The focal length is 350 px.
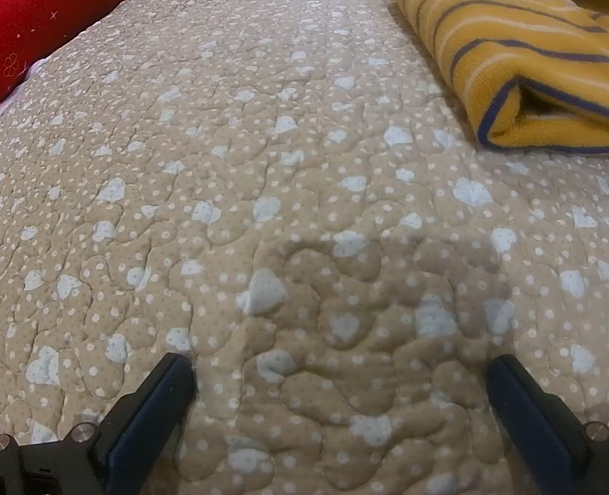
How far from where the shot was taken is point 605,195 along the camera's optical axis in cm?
13.7

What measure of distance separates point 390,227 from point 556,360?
0.08 m

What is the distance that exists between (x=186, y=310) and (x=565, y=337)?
14.2cm

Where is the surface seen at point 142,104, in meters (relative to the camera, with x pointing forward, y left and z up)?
(0.219, 0.119, 0.103)

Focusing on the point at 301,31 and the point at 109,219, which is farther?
the point at 301,31

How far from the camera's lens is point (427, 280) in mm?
120

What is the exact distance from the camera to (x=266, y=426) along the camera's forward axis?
0.10 m

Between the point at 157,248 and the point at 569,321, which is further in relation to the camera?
the point at 157,248

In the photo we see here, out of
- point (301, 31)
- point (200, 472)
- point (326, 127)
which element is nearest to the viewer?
point (200, 472)

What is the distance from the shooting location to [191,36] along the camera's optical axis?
11.51 inches

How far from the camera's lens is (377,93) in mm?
196

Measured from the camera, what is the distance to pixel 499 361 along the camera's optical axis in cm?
9.2

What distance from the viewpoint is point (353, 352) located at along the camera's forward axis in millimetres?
108

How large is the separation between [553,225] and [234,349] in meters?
0.14

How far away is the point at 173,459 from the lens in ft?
0.30

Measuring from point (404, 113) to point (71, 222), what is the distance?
0.629 feet

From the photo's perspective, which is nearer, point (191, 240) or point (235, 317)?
point (235, 317)

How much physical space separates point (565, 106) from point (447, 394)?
155 mm

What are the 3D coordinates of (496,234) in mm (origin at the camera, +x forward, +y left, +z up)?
(128, -79, 6)

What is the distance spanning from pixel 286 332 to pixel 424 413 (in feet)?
0.17

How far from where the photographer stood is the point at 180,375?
0.10 metres

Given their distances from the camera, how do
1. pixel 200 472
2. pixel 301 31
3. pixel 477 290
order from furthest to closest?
pixel 301 31
pixel 477 290
pixel 200 472

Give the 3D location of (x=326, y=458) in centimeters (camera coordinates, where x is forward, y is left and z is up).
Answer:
(9.0, -0.5, -6.3)
